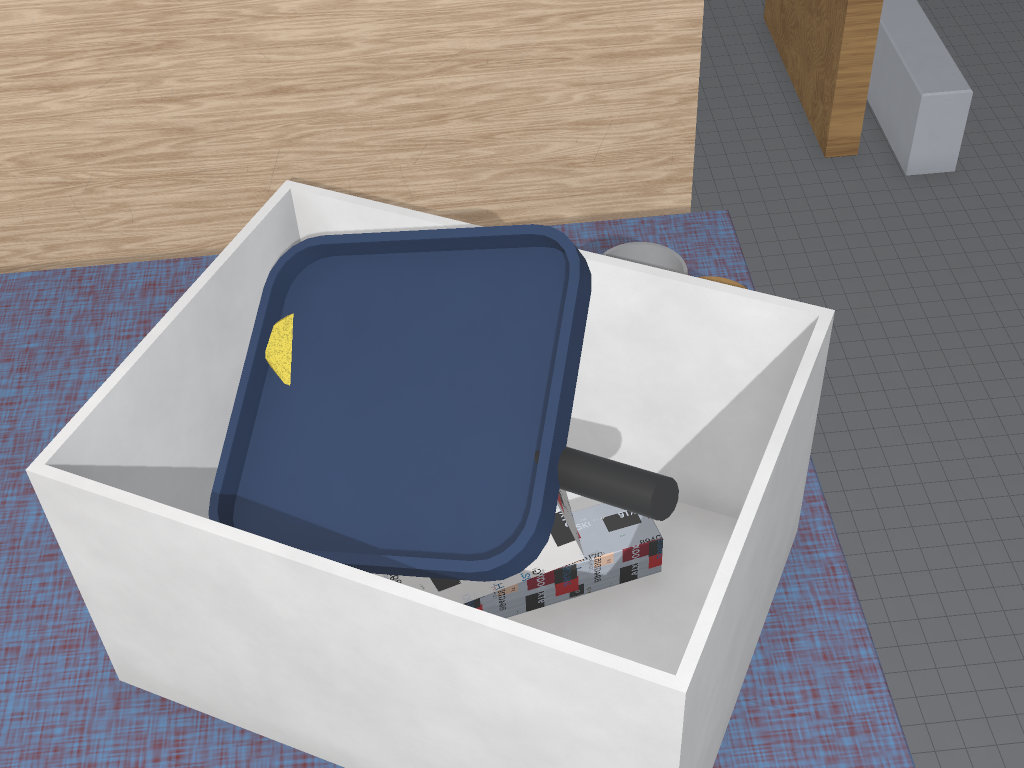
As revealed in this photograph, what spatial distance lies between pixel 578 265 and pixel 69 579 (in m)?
0.469

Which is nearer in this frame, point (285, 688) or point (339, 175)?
point (285, 688)

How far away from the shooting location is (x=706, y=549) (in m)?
0.987

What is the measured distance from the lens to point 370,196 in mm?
1487

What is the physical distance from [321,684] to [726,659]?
24.2 cm

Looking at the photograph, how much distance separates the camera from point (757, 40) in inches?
126.71

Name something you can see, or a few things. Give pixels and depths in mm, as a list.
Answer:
- tray (411, 400): 836 mm

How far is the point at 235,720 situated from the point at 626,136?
812 millimetres

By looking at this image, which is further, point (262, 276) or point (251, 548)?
point (262, 276)

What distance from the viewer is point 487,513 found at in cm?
78.3

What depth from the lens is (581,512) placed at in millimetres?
966

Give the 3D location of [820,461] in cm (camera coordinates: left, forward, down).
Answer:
(-52.0, 225.8, 13.1)

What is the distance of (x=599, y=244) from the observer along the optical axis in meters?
1.250

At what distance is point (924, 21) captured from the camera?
9.401 feet

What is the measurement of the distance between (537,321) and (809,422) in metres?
0.198

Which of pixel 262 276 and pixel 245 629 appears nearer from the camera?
pixel 245 629

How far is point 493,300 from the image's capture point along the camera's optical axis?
0.840 m

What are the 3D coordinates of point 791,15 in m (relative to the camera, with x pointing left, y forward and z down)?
(-0.631, 3.026, -0.832)
